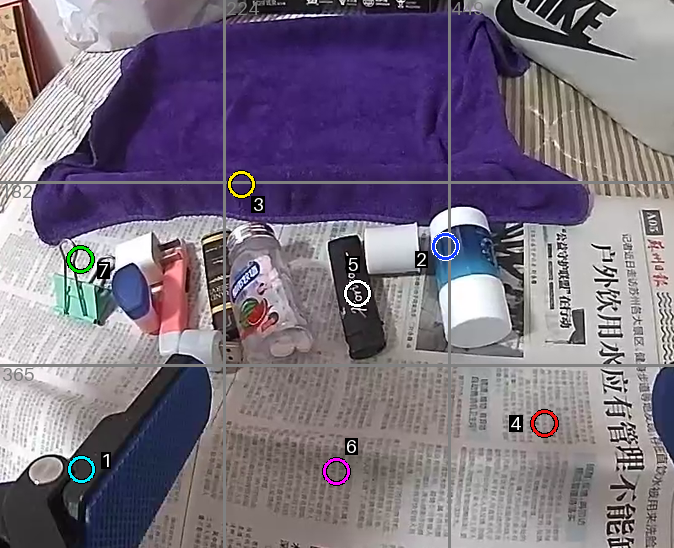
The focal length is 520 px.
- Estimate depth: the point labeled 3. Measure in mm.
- ~332 millimetres
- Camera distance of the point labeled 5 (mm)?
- ~297 millimetres
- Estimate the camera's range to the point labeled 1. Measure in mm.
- ~77 millimetres
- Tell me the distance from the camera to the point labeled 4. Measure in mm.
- ~242 millimetres
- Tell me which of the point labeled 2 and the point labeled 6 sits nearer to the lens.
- the point labeled 6
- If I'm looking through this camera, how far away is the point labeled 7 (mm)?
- ~360 millimetres
